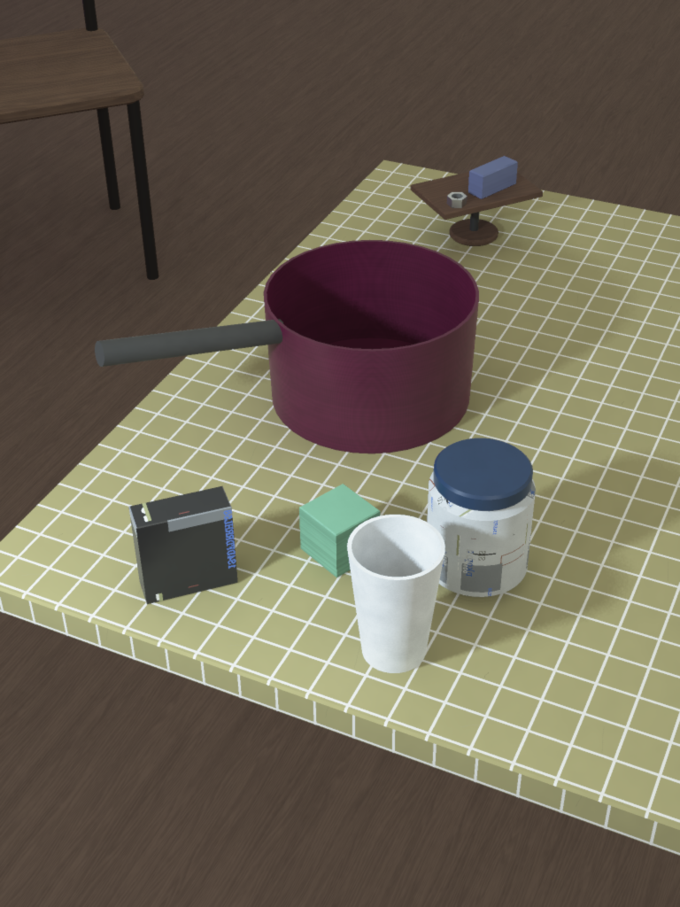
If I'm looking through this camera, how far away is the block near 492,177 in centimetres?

145.3 cm

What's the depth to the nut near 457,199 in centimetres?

143.7 cm

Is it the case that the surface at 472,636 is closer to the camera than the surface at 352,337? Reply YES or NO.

YES

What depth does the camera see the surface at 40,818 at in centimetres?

182.2 cm

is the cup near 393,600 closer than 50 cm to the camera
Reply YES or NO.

NO

